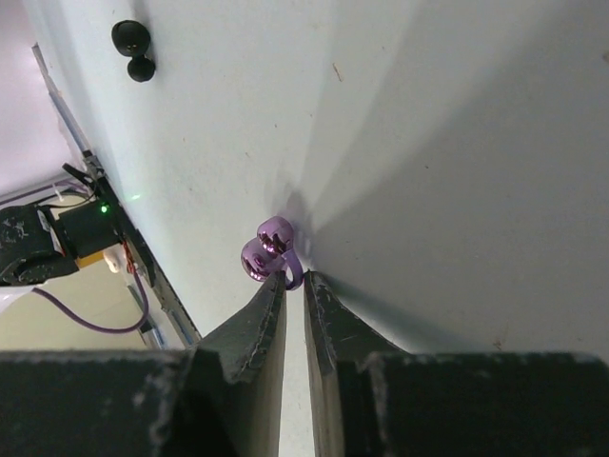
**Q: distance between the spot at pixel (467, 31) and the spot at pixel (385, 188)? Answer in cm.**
~3.9 centimeters

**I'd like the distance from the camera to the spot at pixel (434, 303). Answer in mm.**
~101 millimeters

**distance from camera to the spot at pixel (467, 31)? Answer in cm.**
~6.7 centimeters

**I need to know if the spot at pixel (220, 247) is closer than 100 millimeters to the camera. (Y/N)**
N

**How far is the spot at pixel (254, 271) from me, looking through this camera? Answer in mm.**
~149 millimeters

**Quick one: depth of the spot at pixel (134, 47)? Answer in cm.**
~18.3 centimeters

